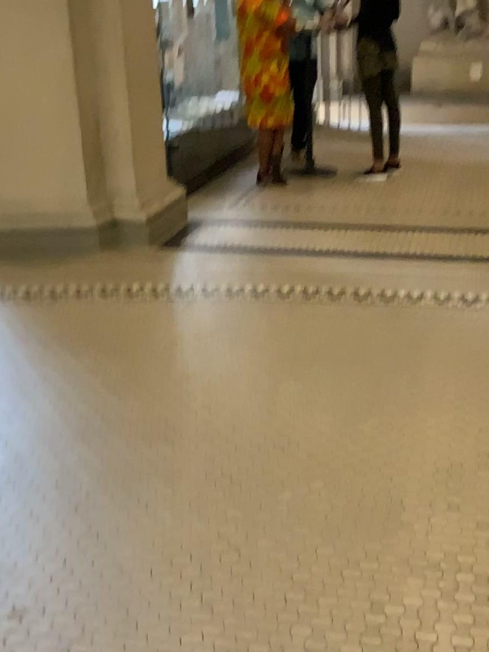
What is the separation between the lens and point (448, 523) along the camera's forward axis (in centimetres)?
245

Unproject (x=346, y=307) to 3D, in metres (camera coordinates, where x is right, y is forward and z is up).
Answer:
(0.46, 4.07, 0.08)

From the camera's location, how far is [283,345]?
367cm

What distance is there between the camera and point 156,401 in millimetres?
3239

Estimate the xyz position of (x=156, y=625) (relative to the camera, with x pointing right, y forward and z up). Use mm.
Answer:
(-203, 2122, -687)

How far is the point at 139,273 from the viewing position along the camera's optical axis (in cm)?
463

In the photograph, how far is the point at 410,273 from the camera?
14.3 feet

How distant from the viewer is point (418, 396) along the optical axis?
10.5 feet

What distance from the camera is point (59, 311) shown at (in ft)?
13.7

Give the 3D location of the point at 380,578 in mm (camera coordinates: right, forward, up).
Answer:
(334, 2245, -618)

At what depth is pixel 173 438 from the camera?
2960mm

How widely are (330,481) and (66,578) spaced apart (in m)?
0.81

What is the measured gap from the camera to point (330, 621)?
6.92 feet

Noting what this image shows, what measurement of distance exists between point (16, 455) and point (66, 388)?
20.4 inches
